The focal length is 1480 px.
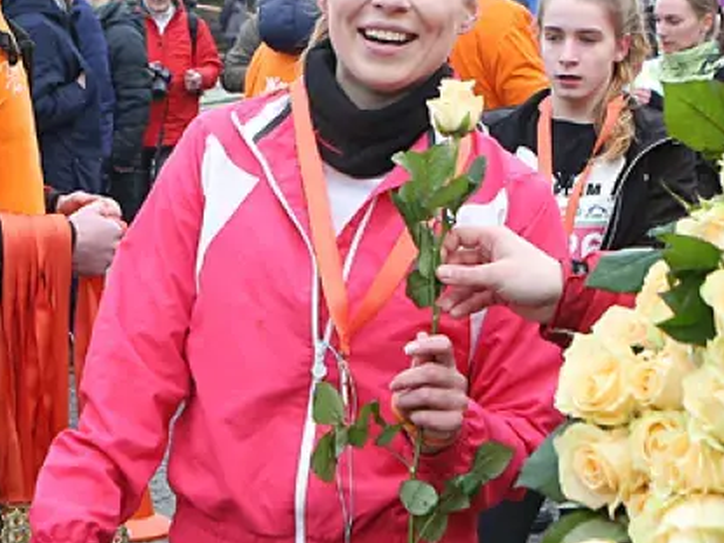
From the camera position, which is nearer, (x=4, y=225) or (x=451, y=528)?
(x=451, y=528)

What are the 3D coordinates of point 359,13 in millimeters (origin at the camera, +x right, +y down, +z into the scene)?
(-3, -387, 2228)

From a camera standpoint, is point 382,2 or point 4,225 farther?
point 4,225

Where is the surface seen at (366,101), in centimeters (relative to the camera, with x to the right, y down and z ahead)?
(1, -26, 228)

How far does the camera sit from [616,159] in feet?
12.4

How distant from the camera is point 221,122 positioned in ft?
7.38

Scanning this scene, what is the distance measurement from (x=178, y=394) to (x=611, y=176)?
190 centimetres

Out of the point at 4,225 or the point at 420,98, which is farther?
the point at 4,225

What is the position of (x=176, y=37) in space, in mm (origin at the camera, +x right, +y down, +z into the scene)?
(-1236, -1568, 10048)

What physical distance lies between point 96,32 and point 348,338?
5.78 m

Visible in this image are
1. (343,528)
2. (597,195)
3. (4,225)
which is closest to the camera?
(343,528)

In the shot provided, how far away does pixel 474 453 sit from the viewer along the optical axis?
2.00 metres

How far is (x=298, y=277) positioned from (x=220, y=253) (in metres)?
0.12

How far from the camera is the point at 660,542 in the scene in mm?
1173

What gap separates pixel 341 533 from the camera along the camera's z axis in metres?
2.06

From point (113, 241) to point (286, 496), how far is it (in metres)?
1.34

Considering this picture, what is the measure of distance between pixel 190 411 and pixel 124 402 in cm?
11

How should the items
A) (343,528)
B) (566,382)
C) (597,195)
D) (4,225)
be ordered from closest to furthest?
(566,382) < (343,528) < (4,225) < (597,195)

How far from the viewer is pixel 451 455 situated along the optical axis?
202 centimetres

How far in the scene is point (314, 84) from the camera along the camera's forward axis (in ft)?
7.33

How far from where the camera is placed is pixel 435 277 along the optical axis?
188 centimetres

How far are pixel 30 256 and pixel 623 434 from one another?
197cm

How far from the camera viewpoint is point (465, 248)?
1.96 metres
